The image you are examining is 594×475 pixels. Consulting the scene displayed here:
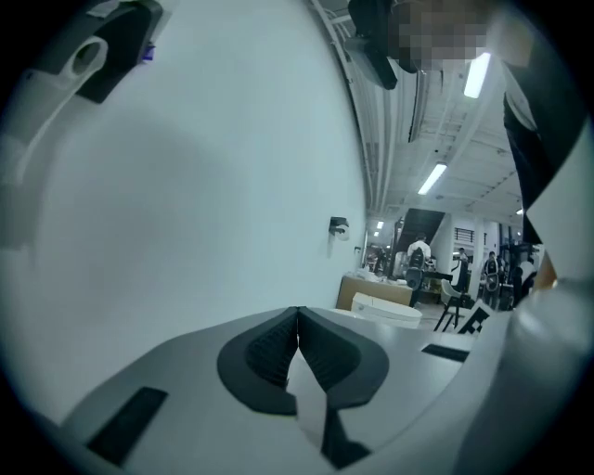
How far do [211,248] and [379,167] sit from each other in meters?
2.798

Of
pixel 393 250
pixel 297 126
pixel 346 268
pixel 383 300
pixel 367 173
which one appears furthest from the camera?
pixel 393 250

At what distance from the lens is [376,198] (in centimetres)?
336.7

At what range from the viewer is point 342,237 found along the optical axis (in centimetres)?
83.9

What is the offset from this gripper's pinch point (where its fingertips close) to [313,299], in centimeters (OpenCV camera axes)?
(8.4, 31.9, 67.3)

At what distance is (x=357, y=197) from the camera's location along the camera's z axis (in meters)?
1.938

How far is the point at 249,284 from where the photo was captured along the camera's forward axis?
0.339m

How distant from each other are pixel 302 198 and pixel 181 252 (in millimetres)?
429

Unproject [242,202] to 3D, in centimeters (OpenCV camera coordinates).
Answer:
(-12.2, -7.5, 29.5)

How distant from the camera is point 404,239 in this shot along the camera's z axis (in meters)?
4.219

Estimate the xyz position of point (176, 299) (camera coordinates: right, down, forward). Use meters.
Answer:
(-0.209, 0.109, 0.186)

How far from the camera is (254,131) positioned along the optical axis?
28.4 centimetres

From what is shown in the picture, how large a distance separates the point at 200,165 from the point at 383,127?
209.5cm

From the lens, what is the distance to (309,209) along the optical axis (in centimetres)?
59.4

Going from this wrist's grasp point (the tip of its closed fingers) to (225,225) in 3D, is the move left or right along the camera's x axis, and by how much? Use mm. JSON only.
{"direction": "left", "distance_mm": 154}

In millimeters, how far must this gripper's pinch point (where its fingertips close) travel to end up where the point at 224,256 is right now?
227

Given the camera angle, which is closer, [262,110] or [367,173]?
[262,110]

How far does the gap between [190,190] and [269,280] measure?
0.317 m

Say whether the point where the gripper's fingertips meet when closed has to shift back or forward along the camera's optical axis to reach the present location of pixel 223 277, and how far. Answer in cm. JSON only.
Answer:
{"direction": "forward", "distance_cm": 16.2}

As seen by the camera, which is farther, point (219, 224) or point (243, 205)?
point (243, 205)

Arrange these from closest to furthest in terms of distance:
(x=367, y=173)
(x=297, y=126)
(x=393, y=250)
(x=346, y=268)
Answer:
(x=297, y=126) → (x=346, y=268) → (x=367, y=173) → (x=393, y=250)

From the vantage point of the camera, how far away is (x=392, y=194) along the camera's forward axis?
3372 millimetres

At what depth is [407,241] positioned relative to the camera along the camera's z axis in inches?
162.53

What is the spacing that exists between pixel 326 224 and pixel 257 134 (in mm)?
609

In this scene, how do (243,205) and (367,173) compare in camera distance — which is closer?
(243,205)

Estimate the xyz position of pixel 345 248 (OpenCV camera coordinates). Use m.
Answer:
(0.532, 0.132, 1.501)

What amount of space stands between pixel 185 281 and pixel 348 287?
1627 mm
